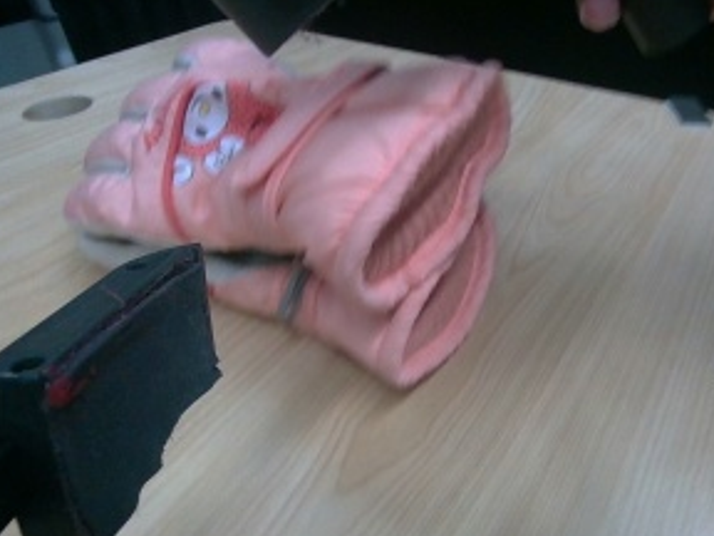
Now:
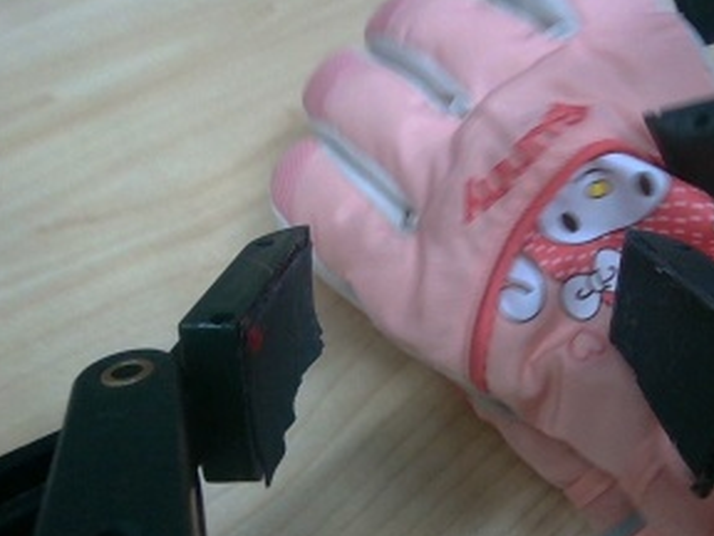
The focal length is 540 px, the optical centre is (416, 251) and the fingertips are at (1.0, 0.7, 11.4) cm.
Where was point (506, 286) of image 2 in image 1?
[174, 172]
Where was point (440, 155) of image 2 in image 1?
[136, 137]
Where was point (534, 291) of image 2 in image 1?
[187, 168]
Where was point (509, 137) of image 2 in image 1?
[159, 108]
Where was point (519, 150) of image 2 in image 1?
[164, 110]
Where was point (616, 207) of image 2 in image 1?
[217, 114]
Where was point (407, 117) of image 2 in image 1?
[128, 130]
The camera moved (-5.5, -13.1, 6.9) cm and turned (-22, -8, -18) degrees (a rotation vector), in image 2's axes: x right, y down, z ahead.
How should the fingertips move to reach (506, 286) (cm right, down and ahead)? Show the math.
In image 1: (174, 172)
Lens distortion: small
Corrected for the turn = (174, 172) rotated by (22, 8, 18) degrees = (302, -124)
Shift in y = -124 - 286 = -410 px
Pixels from centre = -124 - 251 = -375 px
Depth = (focal length · move down - pixels from centre · move ahead) / shift = (540 · (-13.1) - (-375) · 6.9) / (-410) = (-7074 - (-2587.5)) / (-410) = -4486.5 / (-410) = 10.9 cm
Right of the camera = (x - centre x) · depth / focal length = (506 - 416) · 10.9 / 540 = 1.8 cm
Down from the camera = (y - centre y) · depth / focal length = (286 - 251) · 10.9 / 540 = 0.7 cm
Offset = (right, down, depth) - fingertips = (1.8, 0.7, 10.9) - (1.0, 0.7, 11.4) = (0.8, 0.0, -0.5) cm
Between the fingers? yes
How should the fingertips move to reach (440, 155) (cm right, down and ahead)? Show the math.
In image 1: (136, 137)
Lens distortion: small
Corrected for the turn = (136, 137) rotated by (22, 8, 18) degrees = (269, -182)
Shift in y = -182 - 155 = -337 px
Pixels from centre = -182 - 251 = -433 px
Depth = (focal length · move down - pixels from centre · move ahead) / shift = (540 · (-13.1) - (-433) · 6.9) / (-337) = (-7074 - (-2987.7)) / (-337) = -4086.3 / (-337) = 12.1 cm
Right of the camera = (x - centre x) · depth / focal length = (440 - 416) · 12.1 / 540 = 0.5 cm
Down from the camera = (y - centre y) · depth / focal length = (155 - 251) · 12.1 / 540 = -2.2 cm
Offset = (right, down, depth) - fingertips = (0.5, -2.2, 12.1) - (1.0, 0.7, 11.4) = (-0.5, -2.9, 0.7) cm
Between the fingers? no
